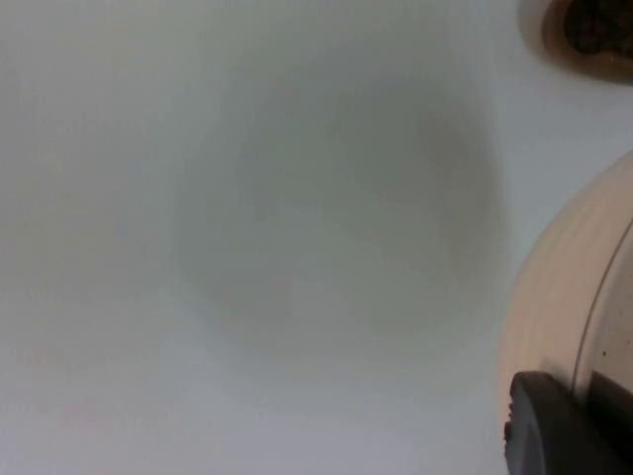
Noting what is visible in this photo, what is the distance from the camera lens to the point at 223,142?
0.234m

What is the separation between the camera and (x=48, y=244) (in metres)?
0.215

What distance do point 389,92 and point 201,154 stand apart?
8.4 centimetres

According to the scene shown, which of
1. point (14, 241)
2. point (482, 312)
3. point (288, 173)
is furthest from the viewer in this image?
point (482, 312)

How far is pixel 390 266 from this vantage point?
0.260 m

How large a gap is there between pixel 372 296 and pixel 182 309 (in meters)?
0.079

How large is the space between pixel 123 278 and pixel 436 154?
14.0cm

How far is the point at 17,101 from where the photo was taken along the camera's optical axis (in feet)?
0.686

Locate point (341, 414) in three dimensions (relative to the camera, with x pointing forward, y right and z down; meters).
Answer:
(0.255, 0.009, 0.070)

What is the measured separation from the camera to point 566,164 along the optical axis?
0.289m

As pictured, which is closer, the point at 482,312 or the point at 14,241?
the point at 14,241

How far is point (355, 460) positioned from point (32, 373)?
13.2 cm

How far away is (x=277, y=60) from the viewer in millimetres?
238

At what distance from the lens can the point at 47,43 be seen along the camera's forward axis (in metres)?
0.212

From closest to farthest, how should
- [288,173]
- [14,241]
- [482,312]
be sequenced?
[14,241] → [288,173] → [482,312]

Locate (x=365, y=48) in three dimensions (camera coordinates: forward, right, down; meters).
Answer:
(0.253, 0.019, -0.083)

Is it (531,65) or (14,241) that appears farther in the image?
(531,65)

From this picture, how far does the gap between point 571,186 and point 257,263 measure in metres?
0.157

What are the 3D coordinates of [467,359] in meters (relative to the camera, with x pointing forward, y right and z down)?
(0.275, 0.066, 0.050)

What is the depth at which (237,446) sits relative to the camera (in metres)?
0.241

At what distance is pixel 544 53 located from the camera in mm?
282

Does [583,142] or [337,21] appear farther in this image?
[583,142]

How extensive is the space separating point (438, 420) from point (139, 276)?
14.4cm
